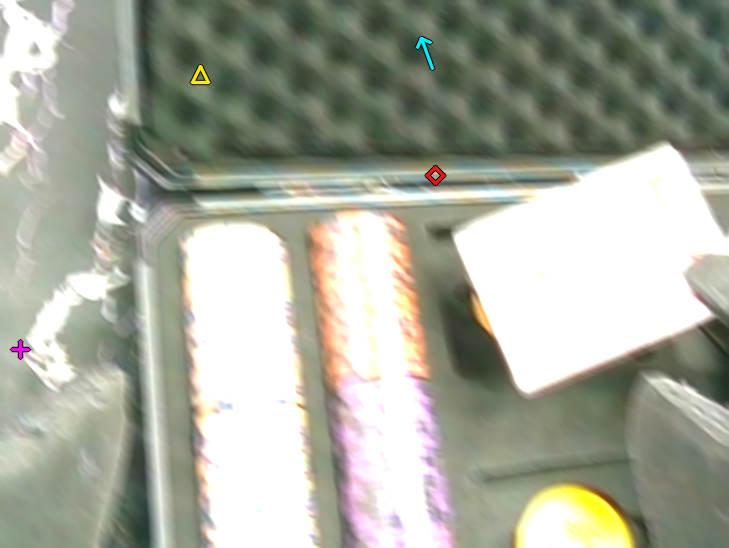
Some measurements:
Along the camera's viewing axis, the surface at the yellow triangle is 35.0 centimetres out.
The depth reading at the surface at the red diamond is 37.4 centimetres.
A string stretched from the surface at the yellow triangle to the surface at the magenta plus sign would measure 13.8 centimetres.
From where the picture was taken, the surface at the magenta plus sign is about 36.4 centimetres away.
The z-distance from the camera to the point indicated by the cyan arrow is 36.8 centimetres.
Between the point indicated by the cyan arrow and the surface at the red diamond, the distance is 5.8 centimetres.
